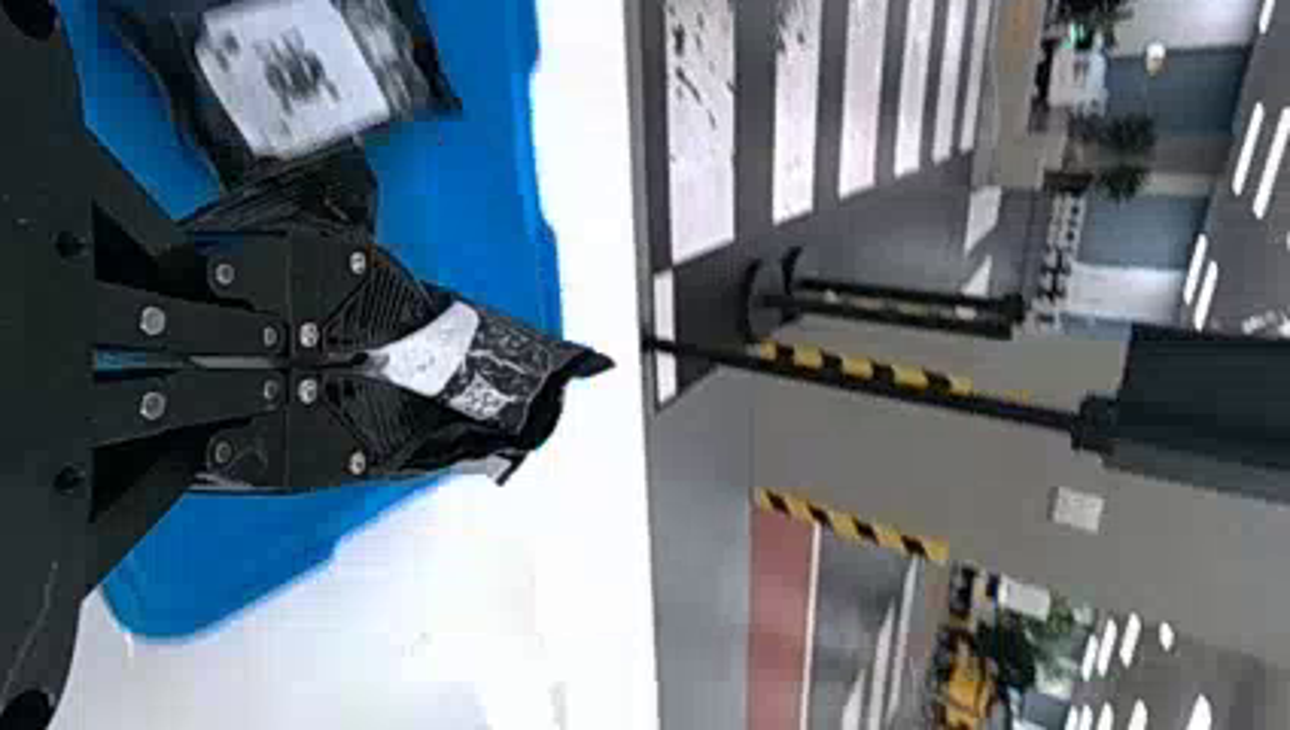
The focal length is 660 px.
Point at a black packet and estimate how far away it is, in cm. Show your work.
Location: (284, 74)
Endpoints: (162, 94), (451, 94)
Apparent size = 451 - 162 = 289 px
Physical size ≈ 12.5 cm
Distance = focal length * physical size / apparent size = 660 * 12.5 / 289 = 28.5 cm
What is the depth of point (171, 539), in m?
0.27
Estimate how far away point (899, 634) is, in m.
6.19
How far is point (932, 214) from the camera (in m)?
4.85
